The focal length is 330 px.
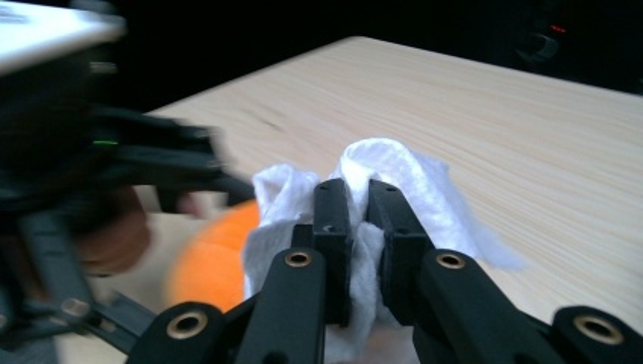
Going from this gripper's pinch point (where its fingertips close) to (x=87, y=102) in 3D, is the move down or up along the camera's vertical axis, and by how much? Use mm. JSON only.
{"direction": "up", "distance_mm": 41}

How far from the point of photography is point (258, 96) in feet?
1.648

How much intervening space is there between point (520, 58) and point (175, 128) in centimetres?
180.6

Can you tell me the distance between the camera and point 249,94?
509 millimetres

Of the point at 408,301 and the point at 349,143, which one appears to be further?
the point at 349,143

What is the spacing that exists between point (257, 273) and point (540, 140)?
1.182 ft

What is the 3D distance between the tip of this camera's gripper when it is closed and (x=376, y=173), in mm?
14

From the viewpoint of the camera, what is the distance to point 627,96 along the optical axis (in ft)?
1.298

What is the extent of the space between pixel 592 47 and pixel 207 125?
5.996 feet

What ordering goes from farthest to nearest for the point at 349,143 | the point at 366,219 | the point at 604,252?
the point at 349,143 > the point at 604,252 > the point at 366,219

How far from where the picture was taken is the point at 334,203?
89mm

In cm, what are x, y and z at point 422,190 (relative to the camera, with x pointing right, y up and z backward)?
(3.5, -0.3, -11.4)

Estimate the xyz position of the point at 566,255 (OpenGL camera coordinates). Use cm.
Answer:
(17.5, -5.3, -23.3)

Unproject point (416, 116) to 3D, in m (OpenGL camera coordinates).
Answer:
(0.118, 0.082, -0.409)

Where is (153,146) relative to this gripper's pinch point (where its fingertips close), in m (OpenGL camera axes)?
(-0.095, 0.025, -0.058)

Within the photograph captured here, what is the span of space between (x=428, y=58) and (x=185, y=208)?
1.655 feet

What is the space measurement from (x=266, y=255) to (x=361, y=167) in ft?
0.142

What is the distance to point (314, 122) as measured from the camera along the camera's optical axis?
420 mm

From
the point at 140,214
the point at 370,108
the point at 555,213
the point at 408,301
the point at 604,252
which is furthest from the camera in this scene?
the point at 370,108

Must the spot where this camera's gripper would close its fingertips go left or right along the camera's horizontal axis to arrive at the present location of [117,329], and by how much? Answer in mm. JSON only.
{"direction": "left", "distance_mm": 79}

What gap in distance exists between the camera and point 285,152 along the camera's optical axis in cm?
37.2

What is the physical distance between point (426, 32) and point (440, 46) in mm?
149

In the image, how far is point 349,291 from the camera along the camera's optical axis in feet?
0.261

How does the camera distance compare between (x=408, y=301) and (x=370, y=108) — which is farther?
(x=370, y=108)

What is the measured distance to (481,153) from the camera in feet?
1.100

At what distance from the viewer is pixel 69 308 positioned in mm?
108
